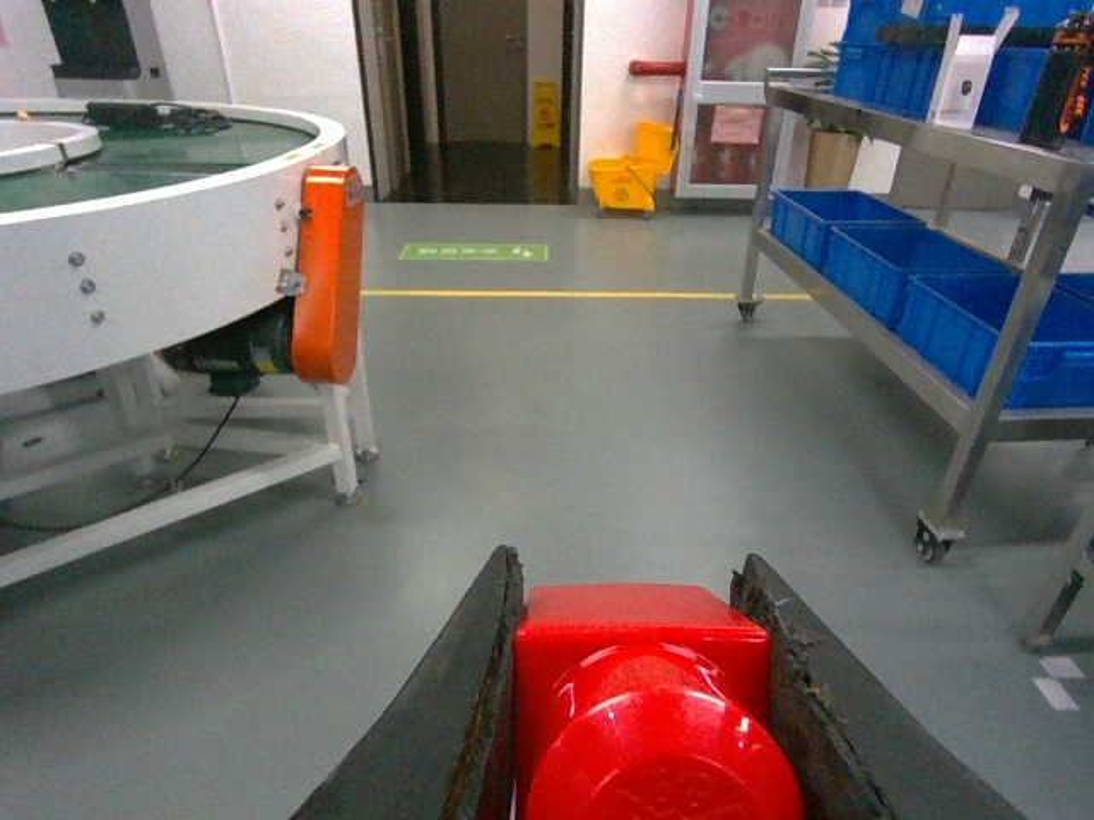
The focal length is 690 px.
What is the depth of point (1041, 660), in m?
1.387
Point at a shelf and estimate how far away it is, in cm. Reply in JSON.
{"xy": [888, 333], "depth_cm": 181.0}
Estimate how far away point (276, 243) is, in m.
1.305
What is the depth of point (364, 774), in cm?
6.2
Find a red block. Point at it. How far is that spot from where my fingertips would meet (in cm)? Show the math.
Where the fingertips would meet: pixel (618, 581), depth: about 10.1 cm
Red block: pixel (645, 682), depth: about 7.3 cm
Forward = object depth - fingertip depth = 7.3 - 10.1 = -2.8 cm
Right of the fingertips: about 0.0 cm
Down from the fingertips: about 0.4 cm
Total distance = sqrt(forward^2 + right^2 + down^2) = sqrt((-2.8)^2 + 0.0^2 + 0.4^2) = 2.8 cm
